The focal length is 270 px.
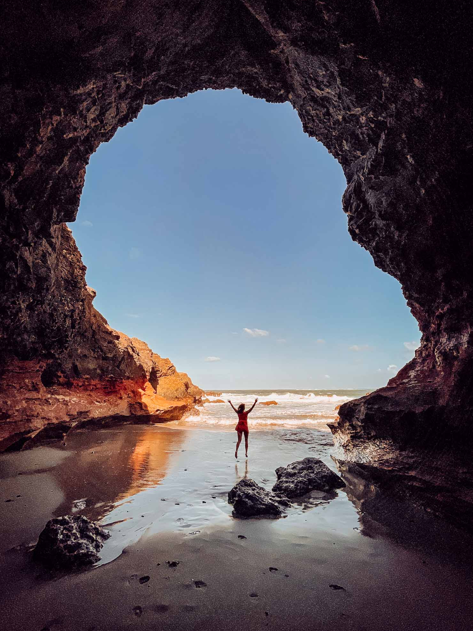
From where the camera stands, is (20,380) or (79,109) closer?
(79,109)

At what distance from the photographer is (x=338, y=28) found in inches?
142

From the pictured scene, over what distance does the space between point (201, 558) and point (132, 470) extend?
12.2ft

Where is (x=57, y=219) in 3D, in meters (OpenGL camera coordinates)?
(-3.90, 2.08, -5.85)

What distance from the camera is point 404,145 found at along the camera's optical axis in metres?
4.37

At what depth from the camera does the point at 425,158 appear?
4.21m

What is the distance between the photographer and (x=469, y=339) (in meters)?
4.60

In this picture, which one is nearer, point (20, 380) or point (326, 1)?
point (326, 1)

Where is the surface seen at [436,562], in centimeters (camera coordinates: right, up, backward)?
(210, -259, -287)

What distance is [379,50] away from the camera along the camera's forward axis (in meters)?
3.62

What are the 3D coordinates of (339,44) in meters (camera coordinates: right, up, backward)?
(1.46, 3.86, -3.84)

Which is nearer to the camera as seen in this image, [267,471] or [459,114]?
[459,114]

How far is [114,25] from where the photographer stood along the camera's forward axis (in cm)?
395

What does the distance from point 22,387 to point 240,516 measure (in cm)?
668

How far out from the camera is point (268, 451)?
799 cm

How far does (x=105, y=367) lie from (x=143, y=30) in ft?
33.9

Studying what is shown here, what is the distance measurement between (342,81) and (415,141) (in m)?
1.53

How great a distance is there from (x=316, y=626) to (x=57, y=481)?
4897 mm

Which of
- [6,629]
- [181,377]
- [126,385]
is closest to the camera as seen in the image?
[6,629]

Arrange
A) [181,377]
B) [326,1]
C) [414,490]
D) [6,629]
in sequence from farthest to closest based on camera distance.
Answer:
[181,377] → [414,490] → [326,1] → [6,629]

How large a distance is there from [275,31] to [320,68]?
907mm

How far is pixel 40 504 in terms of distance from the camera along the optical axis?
158 inches

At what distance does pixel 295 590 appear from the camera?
2338 millimetres
